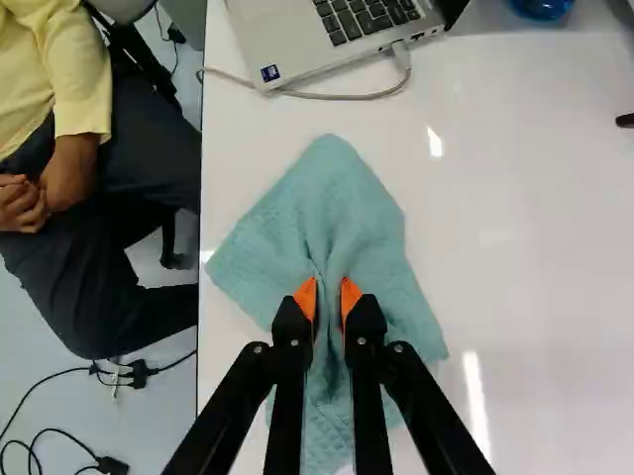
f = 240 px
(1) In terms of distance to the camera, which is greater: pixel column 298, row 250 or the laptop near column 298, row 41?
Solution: The laptop near column 298, row 41.
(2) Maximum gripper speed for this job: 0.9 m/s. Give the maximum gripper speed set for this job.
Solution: 0.9 m/s
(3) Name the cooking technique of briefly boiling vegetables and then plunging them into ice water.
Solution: Blanching
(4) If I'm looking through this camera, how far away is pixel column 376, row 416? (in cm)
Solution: About 9.1 centimetres.
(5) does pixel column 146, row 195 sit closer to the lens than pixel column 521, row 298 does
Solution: No.
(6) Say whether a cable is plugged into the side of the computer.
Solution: Yes, one is.
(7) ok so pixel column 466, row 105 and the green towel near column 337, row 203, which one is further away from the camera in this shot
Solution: Pixel column 466, row 105.
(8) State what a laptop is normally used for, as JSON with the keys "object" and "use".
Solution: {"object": "laptop", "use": "computing tasks such as typing, browsing and running programs"}
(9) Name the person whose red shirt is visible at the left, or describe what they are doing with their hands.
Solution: The shirt is yellow, not red, and the person's hands are resting together in their lap.
